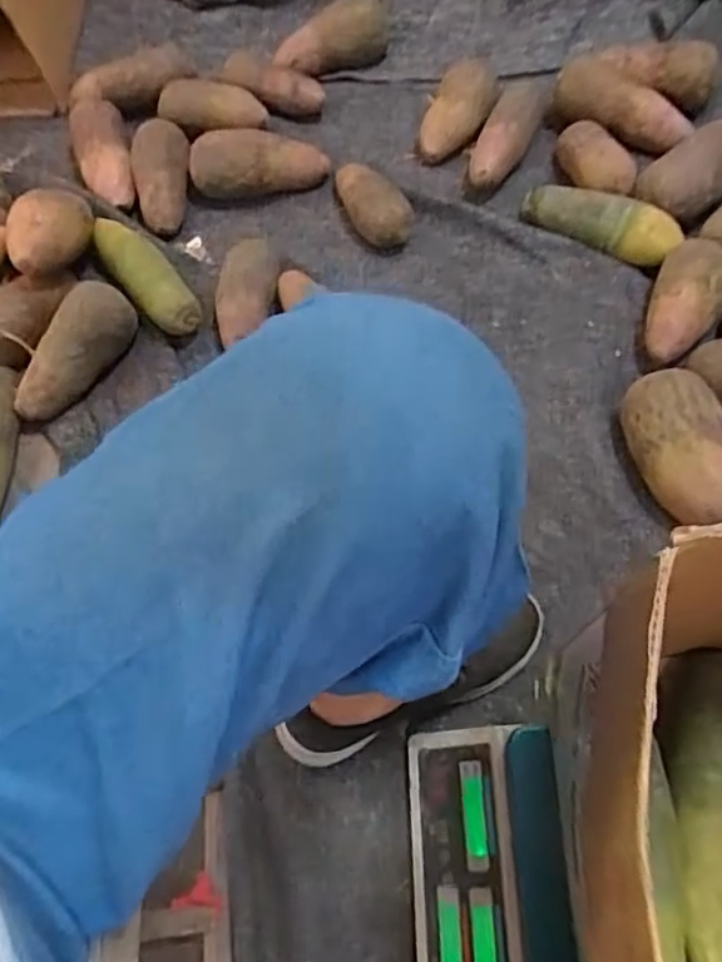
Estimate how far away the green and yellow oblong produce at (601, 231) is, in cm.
83.9
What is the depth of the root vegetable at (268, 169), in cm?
88.5
